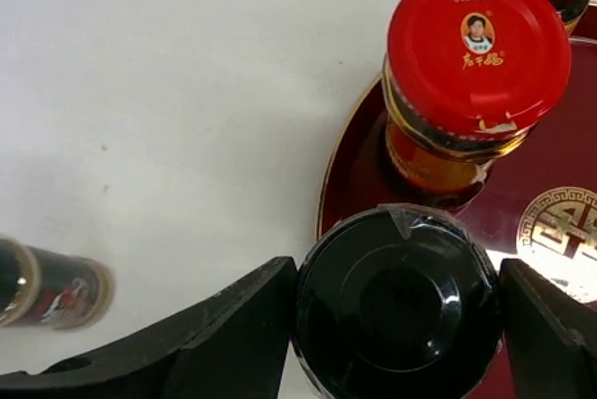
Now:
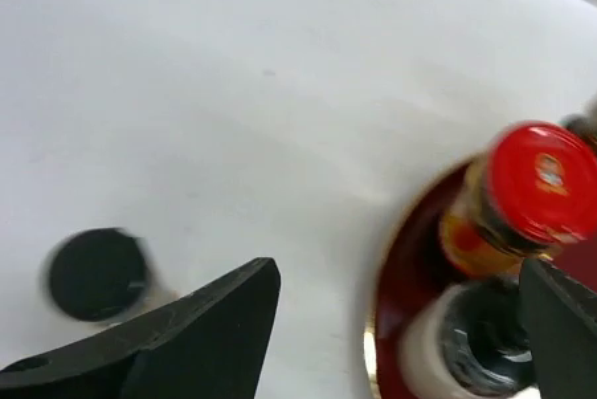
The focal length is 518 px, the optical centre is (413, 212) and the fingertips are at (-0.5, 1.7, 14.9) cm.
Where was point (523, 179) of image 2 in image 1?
[438, 57]
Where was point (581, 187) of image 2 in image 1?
[525, 48]
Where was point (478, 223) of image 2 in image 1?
[406, 126]
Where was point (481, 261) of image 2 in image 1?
[430, 173]
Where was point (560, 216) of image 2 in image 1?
[500, 98]
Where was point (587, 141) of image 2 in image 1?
out of view
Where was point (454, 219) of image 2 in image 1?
[391, 124]
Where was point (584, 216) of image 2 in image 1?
[536, 89]
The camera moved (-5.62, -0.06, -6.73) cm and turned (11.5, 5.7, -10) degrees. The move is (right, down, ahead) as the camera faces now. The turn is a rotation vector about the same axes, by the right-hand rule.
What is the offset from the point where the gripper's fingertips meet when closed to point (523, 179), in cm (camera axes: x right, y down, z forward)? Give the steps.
Match in image 1: (438, 57)
Lens distortion: small
With the camera's turn undone = (438, 57) rotated by (-11.5, -5.7, 10) degrees = (403, 167)
Parallax in x = 403 - 523 = -120 px
Pixels from centre = 403 - 413 = -10 px
Depth = (focal length · move right - pixels from centre · move ahead) / parallax = (518 · (-5.62) - (-10) · (-6.73)) / (-120) = (-2911.16 - 67.3) / (-120) = -2978.46 / (-120) = 24.8 cm
Right of the camera = (x - centre x) · depth / focal length = (523 - 413) · 24.8 / 518 = 5.3 cm
Down from the camera = (y - centre y) · depth / focal length = (179 - 212) · 24.8 / 518 = -1.6 cm
From the fingertips = (right, down, depth) - fingertips = (5.3, -1.6, 24.8) - (-0.5, 1.7, 14.9) = (5.8, -3.3, 9.9) cm
Between the fingers? no
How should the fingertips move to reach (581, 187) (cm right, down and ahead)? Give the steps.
Match in image 1: (525, 48)
Lens distortion: small
With the camera's turn undone = (525, 48) rotated by (-11.5, -5.7, 10) degrees = (485, 174)
Parallax in x = 485 - 581 = -96 px
Pixels from centre = 485 - 413 = 72 px
Depth = (focal length · move right - pixels from centre · move ahead) / parallax = (518 · (-5.62) - 72 · (-6.73)) / (-96) = (-2911.16 - (-484.56)) / (-96) = -2426.6 / (-96) = 25.3 cm
Right of the camera = (x - centre x) · depth / focal length = (581 - 413) · 25.3 / 518 = 8.2 cm
Down from the camera = (y - centre y) · depth / focal length = (187 - 212) · 25.3 / 518 = -1.2 cm
From the fingertips = (right, down, depth) - fingertips = (8.2, -1.2, 25.3) - (-0.5, 1.7, 14.9) = (8.7, -2.9, 10.4) cm
Between the fingers? no
